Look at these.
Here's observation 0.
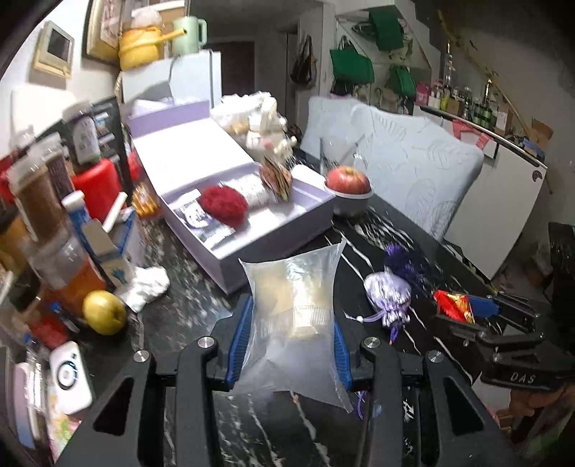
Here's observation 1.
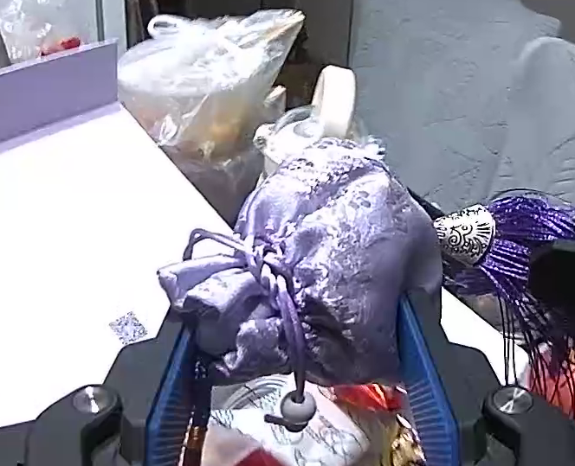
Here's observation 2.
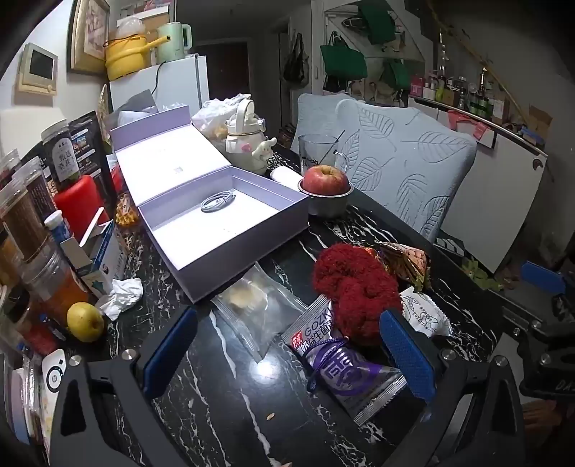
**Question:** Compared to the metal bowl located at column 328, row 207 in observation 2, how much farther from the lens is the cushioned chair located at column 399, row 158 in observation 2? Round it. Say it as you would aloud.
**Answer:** thirteen centimetres

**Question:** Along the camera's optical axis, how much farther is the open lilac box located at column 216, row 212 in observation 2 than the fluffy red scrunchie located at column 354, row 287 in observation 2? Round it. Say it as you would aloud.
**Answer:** twenty-two centimetres

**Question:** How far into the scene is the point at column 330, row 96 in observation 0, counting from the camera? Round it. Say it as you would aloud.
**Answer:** one hundred seventy-one centimetres

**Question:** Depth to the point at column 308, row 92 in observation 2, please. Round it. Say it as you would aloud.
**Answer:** one hundred eighty-two centimetres

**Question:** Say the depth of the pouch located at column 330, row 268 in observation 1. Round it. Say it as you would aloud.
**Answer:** eleven centimetres

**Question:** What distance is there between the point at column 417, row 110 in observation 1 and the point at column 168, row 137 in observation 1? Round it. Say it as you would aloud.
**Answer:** fifty-eight centimetres

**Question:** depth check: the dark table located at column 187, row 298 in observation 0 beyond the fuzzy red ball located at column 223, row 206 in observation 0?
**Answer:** no

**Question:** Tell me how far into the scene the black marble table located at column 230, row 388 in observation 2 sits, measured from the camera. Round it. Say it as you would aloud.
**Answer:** eighteen centimetres

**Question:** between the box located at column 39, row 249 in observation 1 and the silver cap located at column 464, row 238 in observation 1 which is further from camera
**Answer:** the box

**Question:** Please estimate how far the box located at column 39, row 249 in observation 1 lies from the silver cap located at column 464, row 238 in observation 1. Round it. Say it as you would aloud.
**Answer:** twenty-eight centimetres

